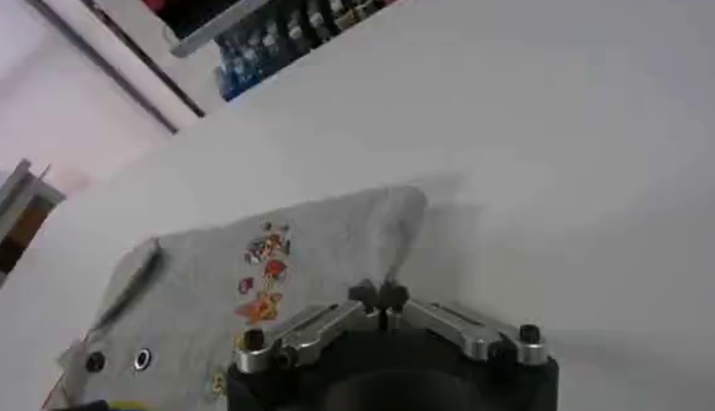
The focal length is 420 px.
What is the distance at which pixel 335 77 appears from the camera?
16.69 inches

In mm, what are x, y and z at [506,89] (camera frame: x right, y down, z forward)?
(102, -79, 282)

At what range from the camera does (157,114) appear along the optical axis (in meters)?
2.099

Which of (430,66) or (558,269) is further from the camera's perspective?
(430,66)

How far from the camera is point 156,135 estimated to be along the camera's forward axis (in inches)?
87.58

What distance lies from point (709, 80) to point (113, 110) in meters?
2.393

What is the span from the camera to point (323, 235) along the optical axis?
0.292 metres

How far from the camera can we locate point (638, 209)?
0.610 ft

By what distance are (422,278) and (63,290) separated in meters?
0.430

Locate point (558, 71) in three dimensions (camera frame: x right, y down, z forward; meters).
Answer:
(0.130, -0.087, 0.266)

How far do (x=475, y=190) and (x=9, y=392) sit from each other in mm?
452

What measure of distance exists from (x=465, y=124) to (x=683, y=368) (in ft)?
0.606

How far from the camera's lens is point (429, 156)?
0.283m

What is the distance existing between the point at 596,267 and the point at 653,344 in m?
0.038

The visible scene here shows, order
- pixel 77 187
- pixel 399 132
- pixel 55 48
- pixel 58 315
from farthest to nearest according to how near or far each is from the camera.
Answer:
pixel 77 187, pixel 55 48, pixel 58 315, pixel 399 132

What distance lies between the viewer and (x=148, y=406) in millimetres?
280

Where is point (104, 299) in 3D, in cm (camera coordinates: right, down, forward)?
(-23.4, 8.6, 39.1)

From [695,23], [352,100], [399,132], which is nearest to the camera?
[695,23]

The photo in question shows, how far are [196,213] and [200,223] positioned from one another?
0.020 meters

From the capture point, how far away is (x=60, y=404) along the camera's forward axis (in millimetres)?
334

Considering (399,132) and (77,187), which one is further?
(77,187)

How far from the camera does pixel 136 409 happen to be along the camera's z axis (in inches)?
11.19

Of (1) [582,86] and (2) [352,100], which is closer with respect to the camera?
(1) [582,86]
